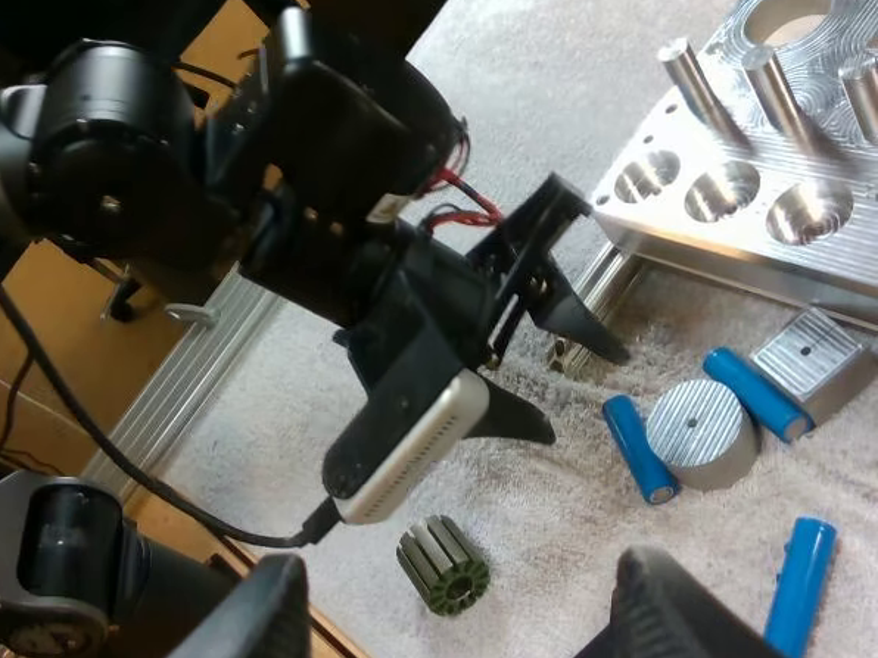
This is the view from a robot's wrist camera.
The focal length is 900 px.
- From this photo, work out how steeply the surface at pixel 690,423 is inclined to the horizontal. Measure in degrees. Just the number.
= 2
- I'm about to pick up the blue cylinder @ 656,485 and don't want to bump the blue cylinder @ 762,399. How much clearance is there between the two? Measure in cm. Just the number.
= 4
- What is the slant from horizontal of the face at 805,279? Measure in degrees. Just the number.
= 83
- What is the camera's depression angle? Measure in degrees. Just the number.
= 40
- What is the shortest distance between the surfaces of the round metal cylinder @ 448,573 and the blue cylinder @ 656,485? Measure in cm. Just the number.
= 9
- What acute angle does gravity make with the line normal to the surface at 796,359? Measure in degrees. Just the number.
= 2
